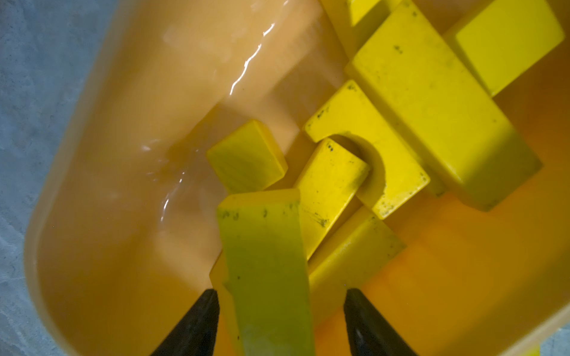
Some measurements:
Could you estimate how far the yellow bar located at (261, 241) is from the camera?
The camera is separated from the yellow bar located at (261, 241) by 70 mm.

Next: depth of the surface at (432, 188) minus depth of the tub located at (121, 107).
The surface at (432, 188) is farther from the camera than the tub located at (121, 107) by 38 mm.

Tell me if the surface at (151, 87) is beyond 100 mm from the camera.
No

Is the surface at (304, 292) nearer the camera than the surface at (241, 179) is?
Yes

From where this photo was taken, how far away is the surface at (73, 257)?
Looking through the camera, the surface at (73, 257) is about 88 mm away.

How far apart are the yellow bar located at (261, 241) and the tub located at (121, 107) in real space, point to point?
Taking depth into account, the yellow bar located at (261, 241) and the tub located at (121, 107) are 66 mm apart.

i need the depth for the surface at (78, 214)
The camera is separated from the surface at (78, 214) by 82 mm.

